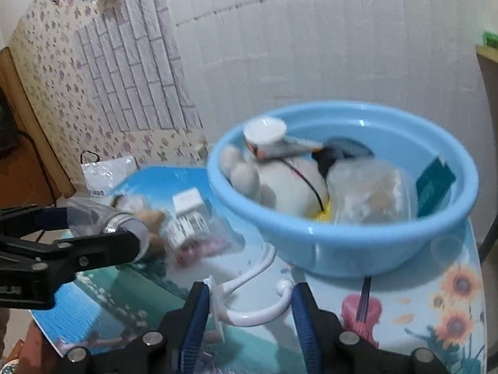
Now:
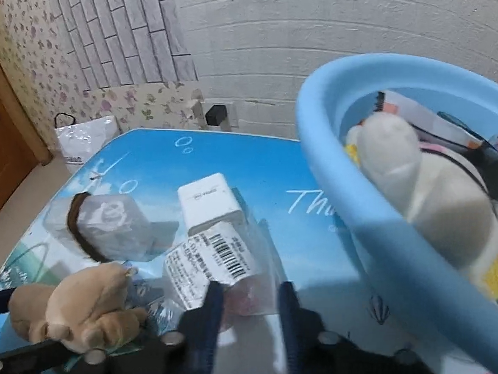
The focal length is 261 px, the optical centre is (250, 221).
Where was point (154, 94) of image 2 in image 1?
[167, 139]
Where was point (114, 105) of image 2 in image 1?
[133, 146]
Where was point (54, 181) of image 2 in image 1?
hidden
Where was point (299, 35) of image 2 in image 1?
[279, 87]
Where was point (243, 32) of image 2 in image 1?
[235, 87]
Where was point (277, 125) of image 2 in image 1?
hidden
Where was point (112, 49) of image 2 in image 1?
[132, 98]
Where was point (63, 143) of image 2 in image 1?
[88, 177]
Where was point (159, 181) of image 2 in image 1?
[164, 196]
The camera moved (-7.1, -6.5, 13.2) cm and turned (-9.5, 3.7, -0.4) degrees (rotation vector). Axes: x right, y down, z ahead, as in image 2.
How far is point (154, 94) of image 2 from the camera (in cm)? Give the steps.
Same point in image 1: (167, 139)
Lens distortion: too large to triangulate
Depth ≈ 80.1 cm
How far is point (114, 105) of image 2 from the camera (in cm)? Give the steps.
Same point in image 1: (133, 146)
Lens distortion: too large to triangulate
Depth ≈ 90.5 cm
